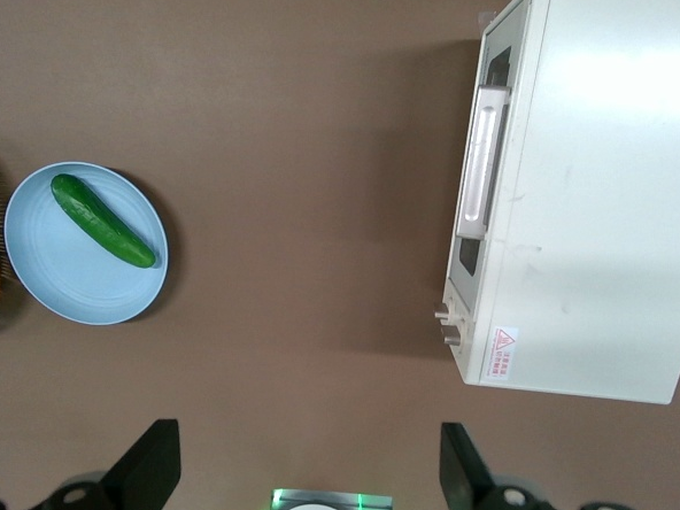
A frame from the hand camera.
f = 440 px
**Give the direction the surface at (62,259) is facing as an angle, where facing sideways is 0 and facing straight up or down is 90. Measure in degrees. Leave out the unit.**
87

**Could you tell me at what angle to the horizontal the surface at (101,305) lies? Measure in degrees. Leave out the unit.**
26

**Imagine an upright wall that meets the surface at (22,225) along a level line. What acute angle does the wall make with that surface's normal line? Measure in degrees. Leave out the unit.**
29

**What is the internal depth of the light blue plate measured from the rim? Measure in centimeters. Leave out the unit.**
2.0

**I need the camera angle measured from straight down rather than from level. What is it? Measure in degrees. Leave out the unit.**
14

